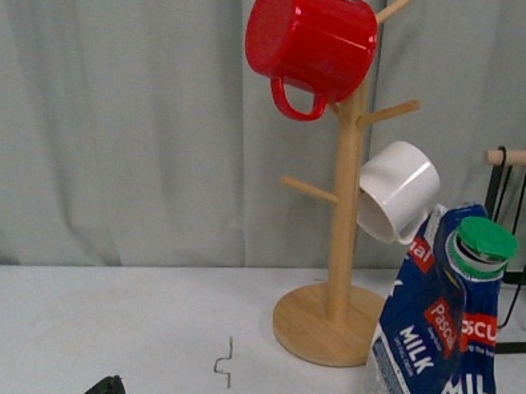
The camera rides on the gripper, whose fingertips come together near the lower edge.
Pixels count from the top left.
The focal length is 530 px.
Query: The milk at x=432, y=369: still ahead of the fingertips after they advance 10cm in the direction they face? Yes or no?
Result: yes
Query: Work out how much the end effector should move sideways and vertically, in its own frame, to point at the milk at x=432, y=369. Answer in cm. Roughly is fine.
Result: To center the milk at x=432, y=369 on the tool axis, the gripper moves 8cm to the right and 13cm down.
